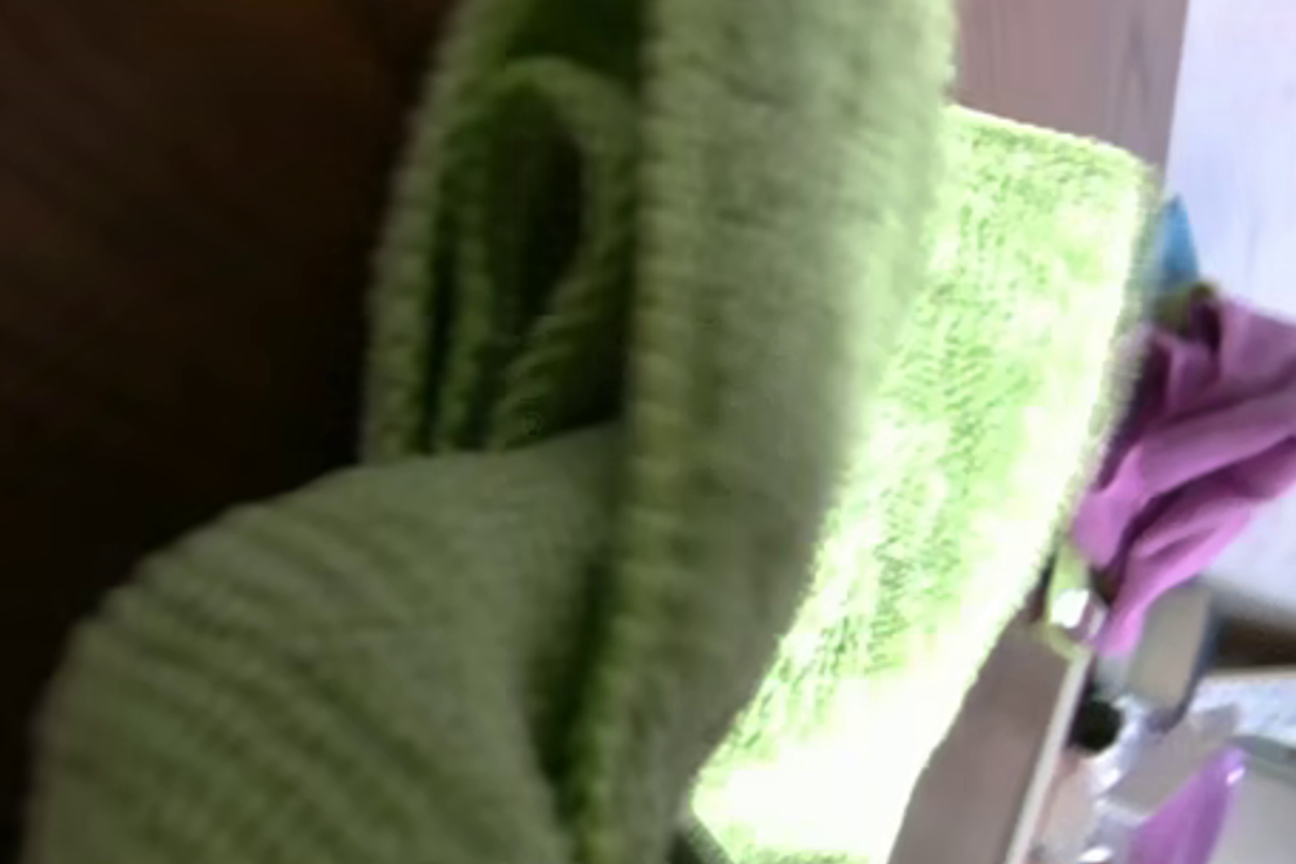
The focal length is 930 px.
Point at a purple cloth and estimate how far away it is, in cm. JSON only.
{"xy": [1223, 439], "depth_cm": 45.4}
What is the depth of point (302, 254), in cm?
7.0
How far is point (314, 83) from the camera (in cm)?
6.6
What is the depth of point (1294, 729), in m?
1.680
